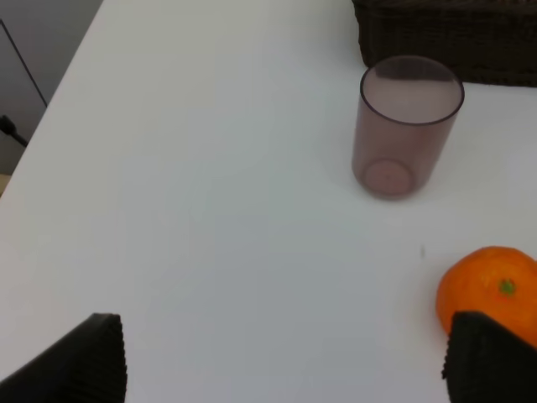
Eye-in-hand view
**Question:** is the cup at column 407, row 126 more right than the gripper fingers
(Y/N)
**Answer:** Y

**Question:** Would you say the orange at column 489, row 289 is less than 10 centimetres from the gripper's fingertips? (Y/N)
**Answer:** N

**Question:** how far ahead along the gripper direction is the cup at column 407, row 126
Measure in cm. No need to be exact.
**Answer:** Looks like 23 centimetres.

